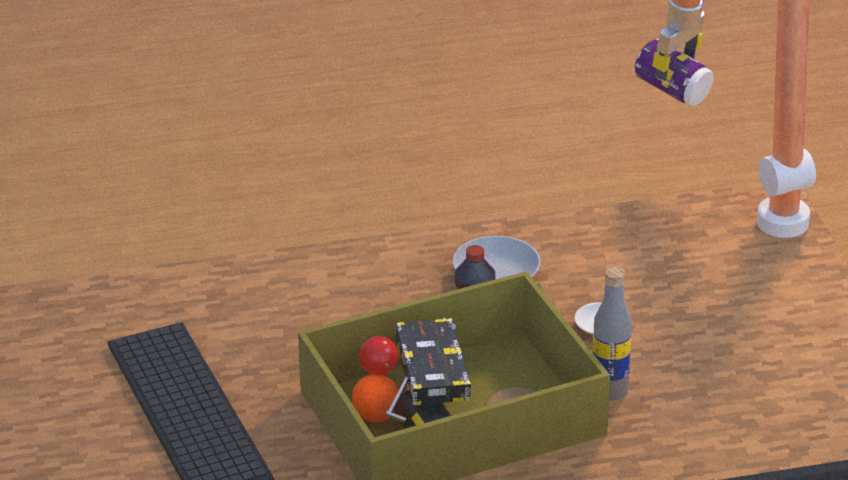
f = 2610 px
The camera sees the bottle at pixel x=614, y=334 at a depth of 13.4 ft.
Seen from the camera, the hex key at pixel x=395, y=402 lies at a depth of 13.2 ft.
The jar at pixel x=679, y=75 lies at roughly 15.8 ft from the camera.
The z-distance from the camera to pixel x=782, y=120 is 14.5 ft.
